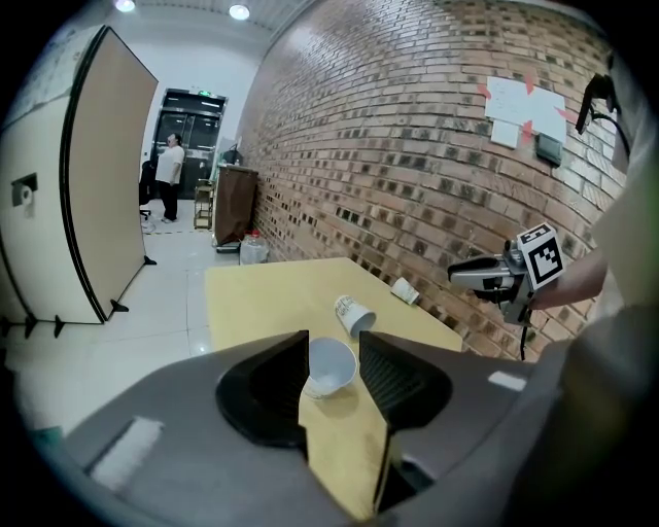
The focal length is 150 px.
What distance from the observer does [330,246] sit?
875 mm

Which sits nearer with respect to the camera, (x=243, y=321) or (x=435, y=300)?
(x=243, y=321)

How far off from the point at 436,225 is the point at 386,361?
0.554 meters

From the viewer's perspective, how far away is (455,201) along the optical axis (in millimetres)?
420

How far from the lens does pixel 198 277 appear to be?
125.7 centimetres

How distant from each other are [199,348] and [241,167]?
1635mm

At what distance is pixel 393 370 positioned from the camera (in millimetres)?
63

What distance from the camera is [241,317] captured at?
28.9 centimetres

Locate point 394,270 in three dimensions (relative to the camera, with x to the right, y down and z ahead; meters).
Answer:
(0.258, 0.049, 0.607)

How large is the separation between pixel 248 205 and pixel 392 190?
1.601 metres

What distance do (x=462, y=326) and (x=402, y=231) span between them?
1.370ft

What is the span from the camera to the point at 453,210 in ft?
1.407

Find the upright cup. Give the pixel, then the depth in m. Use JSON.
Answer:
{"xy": [333, 370], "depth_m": 0.217}

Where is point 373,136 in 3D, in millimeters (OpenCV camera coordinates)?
(195, -572, 607)

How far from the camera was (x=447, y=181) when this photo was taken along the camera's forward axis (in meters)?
0.428

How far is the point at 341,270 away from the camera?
62.9 centimetres

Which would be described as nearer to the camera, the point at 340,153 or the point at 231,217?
the point at 340,153

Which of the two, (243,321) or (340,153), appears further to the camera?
(340,153)
